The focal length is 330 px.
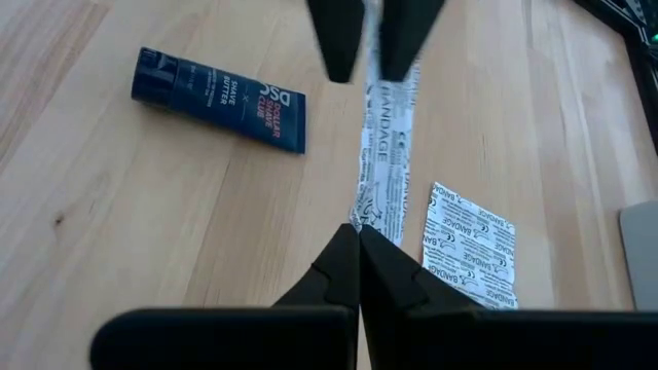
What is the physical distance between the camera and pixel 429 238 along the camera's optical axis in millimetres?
243

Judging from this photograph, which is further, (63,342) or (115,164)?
(115,164)

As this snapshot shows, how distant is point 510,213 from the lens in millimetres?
289

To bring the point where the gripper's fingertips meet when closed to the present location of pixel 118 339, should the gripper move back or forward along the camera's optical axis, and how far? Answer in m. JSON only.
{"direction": "back", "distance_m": 0.076}

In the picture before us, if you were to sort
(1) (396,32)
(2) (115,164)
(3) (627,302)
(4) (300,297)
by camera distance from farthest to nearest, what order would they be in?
(3) (627,302) → (2) (115,164) → (1) (396,32) → (4) (300,297)

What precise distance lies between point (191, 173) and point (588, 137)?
1.433 ft

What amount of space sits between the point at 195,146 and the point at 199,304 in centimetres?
8.8

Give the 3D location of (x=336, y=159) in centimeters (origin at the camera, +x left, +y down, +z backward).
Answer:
(-0.6, -1.6, -23.2)

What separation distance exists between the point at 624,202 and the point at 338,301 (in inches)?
18.01

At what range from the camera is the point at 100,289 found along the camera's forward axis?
0.505 ft

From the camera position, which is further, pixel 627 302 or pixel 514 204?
pixel 627 302

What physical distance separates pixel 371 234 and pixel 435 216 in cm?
17.3

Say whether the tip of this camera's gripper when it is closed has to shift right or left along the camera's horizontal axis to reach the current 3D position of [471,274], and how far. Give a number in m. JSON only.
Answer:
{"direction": "right", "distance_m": 0.096}

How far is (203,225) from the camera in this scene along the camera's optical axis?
18.2 centimetres

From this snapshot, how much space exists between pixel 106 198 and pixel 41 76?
75 millimetres

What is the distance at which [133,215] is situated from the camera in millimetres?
169

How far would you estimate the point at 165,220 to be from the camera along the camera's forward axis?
6.88 inches

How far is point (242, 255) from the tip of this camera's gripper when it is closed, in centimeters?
9.8

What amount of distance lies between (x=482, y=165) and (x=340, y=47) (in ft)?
0.72

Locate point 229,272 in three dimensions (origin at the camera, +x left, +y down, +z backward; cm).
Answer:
(5.3, 4.8, -17.9)

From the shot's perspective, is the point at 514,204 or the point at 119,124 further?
the point at 514,204

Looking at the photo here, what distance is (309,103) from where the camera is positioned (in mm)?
239

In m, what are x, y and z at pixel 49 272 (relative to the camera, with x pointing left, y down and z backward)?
(0.125, 0.040, -0.148)

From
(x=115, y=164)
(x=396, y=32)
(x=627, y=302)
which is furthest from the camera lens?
(x=627, y=302)

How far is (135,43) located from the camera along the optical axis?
0.20m

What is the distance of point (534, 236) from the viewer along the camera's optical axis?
0.957ft

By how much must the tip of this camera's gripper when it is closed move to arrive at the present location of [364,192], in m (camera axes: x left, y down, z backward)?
(-0.003, -0.015, -0.010)
